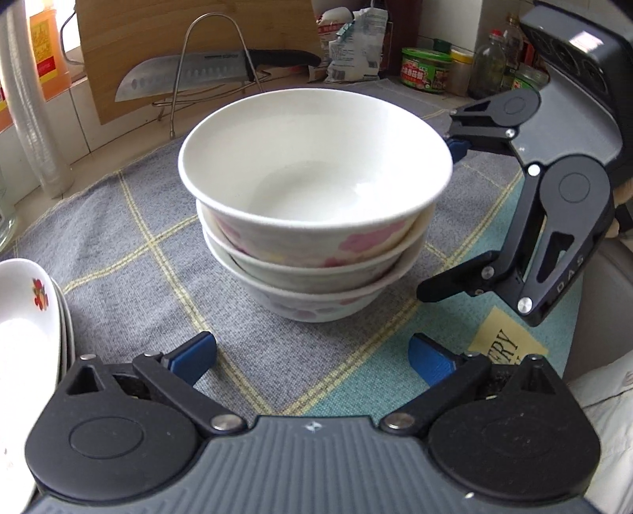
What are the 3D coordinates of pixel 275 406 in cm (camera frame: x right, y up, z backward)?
(-1.8, -6.9, -13.3)

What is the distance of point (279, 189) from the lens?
0.516ft

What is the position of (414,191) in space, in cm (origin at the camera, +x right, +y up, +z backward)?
(4.6, 3.4, -12.6)

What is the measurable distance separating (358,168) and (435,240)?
9.1 cm

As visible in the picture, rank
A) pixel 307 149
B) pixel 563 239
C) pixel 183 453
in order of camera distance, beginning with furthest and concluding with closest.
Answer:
pixel 307 149 > pixel 563 239 > pixel 183 453

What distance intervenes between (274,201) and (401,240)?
0.077 metres

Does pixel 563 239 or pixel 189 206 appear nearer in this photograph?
pixel 563 239

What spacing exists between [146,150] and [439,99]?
1.627 ft

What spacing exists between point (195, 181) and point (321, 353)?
0.105 m

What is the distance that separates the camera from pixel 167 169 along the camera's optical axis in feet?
0.867

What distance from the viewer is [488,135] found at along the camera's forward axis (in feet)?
0.518

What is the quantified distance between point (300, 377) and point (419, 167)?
0.389 feet

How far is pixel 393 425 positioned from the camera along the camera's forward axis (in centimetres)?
5.8

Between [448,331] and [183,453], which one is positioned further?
[448,331]

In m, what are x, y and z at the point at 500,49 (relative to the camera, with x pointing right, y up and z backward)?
(0.387, 0.447, -0.388)

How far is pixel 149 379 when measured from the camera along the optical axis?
78mm

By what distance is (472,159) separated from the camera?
11.68 inches

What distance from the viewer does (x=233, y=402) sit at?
13.2cm

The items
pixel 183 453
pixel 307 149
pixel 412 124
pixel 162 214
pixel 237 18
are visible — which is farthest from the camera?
pixel 237 18

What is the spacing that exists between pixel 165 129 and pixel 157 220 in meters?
0.207

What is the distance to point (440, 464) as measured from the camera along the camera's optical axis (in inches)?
1.65

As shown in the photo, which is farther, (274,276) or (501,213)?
(501,213)

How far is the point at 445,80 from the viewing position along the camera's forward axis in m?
0.453
